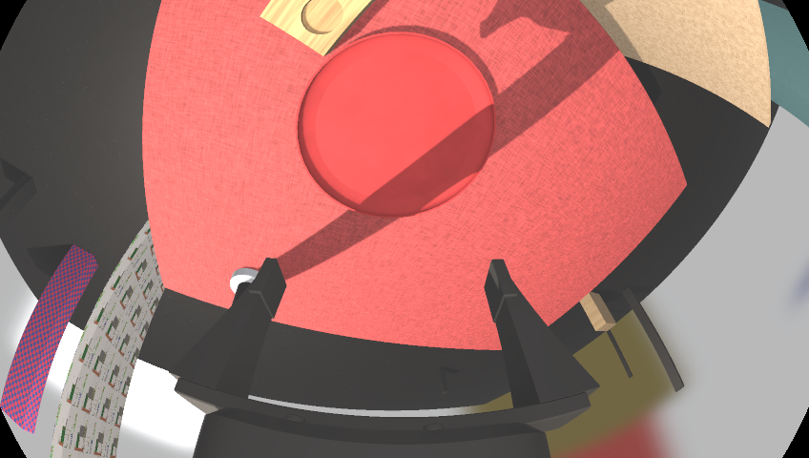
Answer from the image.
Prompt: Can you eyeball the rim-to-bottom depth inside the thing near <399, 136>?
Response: 15 millimetres

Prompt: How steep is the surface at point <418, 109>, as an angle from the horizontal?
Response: 0 degrees

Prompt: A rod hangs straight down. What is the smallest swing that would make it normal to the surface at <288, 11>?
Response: 0 degrees

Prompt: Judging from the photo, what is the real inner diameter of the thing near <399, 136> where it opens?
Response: 253 millimetres

